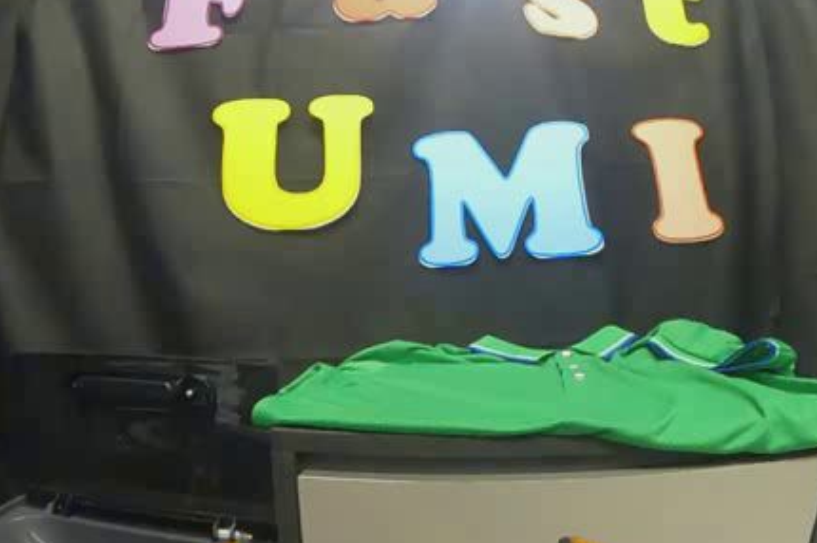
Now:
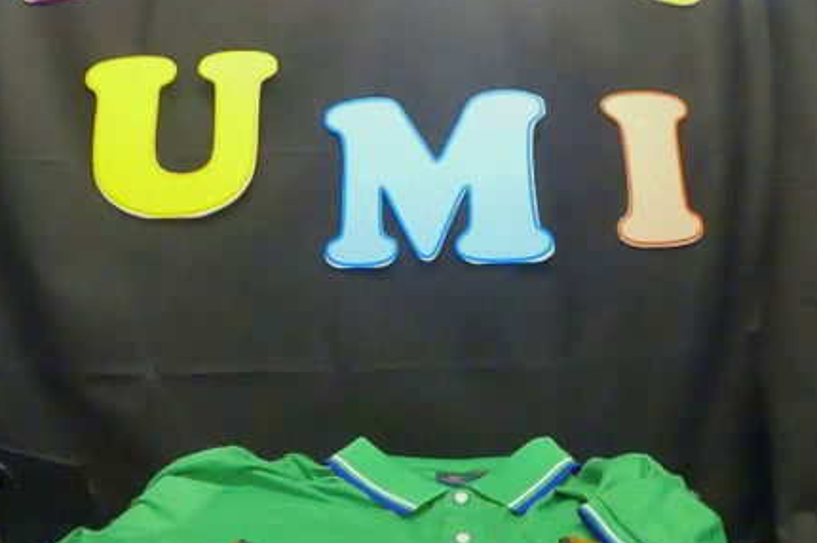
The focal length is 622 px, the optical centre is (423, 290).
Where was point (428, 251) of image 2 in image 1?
[503, 250]
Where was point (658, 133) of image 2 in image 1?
[680, 151]
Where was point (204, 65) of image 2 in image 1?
[313, 106]
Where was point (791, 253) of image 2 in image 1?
[798, 239]
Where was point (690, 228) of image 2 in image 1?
[713, 226]
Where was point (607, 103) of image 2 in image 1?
[637, 129]
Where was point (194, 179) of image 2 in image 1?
[309, 198]
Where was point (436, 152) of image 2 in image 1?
[504, 172]
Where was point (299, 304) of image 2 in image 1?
[399, 297]
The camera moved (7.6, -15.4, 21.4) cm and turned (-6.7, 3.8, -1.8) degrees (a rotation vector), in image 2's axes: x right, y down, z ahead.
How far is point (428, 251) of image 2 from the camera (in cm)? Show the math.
Same point in image 1: (503, 250)
Lens distortion: small
Corrected for the turn = (503, 250) rotated by (6.7, -3.8, 1.8) degrees = (465, 178)
Parallax in y = 178 - 251 = -73 px
Pixels from centre = 178 - 290 = -112 px
Depth = (focal length * move down - pixels from centre * move ahead) / parallax = (622 * (-15.4) - (-112) * 21.4) / (-73) = (-9578.8 - (-2396.8)) / (-73) = -7182 / (-73) = 98.4 cm
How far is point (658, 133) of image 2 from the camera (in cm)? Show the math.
Same point in image 1: (680, 151)
Lens distortion: too large to triangulate
Estimated depth: about 96.9 cm
